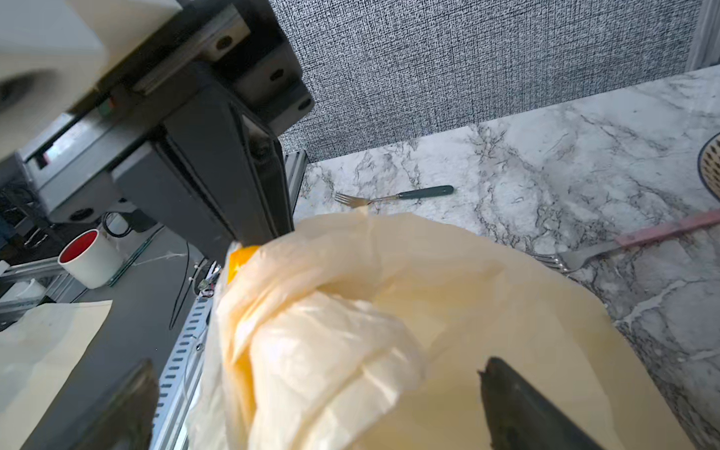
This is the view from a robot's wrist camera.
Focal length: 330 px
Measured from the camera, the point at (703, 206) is 42.1 cm away.
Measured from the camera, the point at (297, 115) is 13.6 cm away.
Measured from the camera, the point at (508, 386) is 9.3 cm away.
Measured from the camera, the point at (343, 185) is 64.2 cm away.
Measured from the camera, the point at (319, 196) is 63.7 cm away.
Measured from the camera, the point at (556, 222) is 45.9 cm away.
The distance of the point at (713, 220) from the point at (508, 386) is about 45.9 cm.
